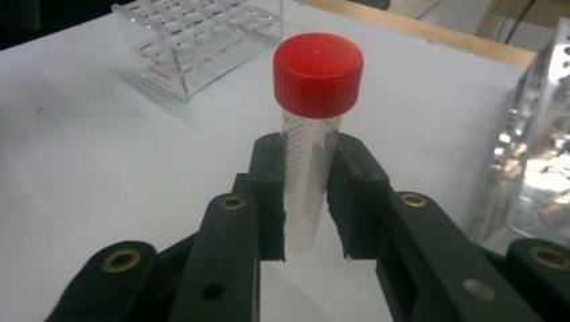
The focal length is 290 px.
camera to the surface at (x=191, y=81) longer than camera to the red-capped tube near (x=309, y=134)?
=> Yes.
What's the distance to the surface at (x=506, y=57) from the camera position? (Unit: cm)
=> 38.0
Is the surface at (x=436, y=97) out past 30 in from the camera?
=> No.
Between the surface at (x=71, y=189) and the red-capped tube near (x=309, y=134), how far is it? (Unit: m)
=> 0.227
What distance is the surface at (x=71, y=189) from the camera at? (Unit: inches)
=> 8.7
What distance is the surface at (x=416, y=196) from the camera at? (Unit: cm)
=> 7.6
